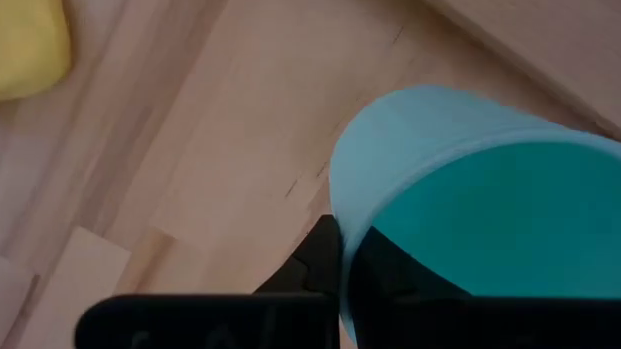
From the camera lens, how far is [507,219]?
0.419 feet

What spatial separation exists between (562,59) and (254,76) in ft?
0.510

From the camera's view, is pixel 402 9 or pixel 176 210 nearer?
pixel 402 9

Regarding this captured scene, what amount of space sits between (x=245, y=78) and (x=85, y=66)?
0.092 meters

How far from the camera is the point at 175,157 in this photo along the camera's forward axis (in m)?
0.201

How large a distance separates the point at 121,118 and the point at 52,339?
0.181 meters

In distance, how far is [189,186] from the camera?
206mm

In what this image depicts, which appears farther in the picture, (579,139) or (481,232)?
(481,232)

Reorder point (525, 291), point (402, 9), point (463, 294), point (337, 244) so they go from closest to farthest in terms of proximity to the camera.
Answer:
point (463, 294) < point (337, 244) < point (525, 291) < point (402, 9)

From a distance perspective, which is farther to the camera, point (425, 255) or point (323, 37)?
point (323, 37)

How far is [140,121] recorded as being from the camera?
19.4 cm

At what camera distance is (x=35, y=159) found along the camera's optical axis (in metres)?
0.200

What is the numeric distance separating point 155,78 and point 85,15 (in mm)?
48

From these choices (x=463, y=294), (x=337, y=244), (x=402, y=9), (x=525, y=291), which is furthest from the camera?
(x=402, y=9)

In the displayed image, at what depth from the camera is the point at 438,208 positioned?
138 mm

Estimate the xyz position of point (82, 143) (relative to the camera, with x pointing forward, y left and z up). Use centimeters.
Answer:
(19.8, 14.0, 1.9)

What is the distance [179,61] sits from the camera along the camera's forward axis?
185 millimetres

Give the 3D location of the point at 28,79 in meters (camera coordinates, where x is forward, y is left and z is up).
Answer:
(0.178, 0.156, 0.053)

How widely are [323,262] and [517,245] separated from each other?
0.305 ft

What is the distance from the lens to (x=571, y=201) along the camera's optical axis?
10.9cm

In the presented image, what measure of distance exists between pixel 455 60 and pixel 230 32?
13.0 cm

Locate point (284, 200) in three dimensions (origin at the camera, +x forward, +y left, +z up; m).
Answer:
(0.209, 0.017, -0.017)

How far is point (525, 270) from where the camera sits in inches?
4.56
